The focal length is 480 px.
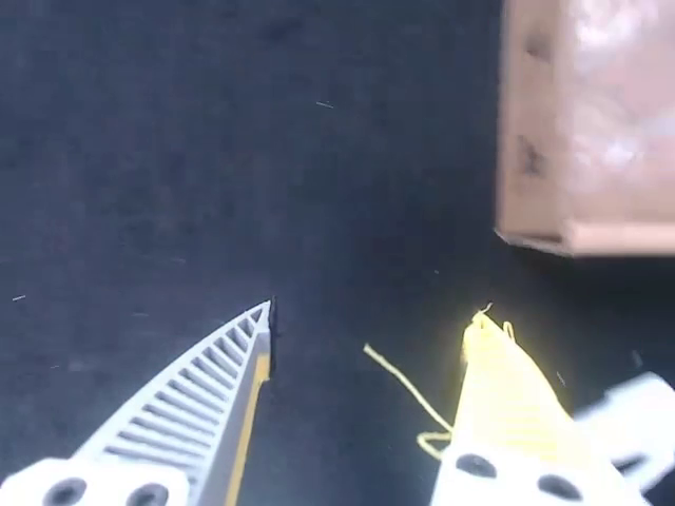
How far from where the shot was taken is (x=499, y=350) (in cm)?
11.3

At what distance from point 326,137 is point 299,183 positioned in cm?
1.9

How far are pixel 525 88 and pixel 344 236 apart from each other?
75 millimetres

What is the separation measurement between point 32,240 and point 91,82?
60mm

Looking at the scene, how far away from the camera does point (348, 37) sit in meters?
0.17

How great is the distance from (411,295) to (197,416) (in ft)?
0.33

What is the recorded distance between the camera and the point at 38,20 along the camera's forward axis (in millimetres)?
169

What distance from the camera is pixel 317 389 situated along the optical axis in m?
0.17

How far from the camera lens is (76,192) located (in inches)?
6.77

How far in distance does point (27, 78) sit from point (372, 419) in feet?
0.57

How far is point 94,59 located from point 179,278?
83 mm

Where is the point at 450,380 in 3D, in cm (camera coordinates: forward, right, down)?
(17.3, 4.5, 4.8)

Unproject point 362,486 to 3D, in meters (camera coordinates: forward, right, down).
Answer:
(0.175, 0.014, 0.087)

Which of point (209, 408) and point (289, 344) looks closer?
point (209, 408)

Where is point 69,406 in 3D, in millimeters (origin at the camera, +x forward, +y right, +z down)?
(177, -94, 59)

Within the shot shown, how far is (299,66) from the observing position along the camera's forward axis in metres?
0.17

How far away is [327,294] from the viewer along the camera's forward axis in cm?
17.3

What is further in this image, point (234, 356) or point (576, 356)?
point (576, 356)

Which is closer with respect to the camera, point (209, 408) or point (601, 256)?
point (209, 408)

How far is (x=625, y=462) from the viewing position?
0.16 m

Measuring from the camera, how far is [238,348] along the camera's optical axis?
0.11m
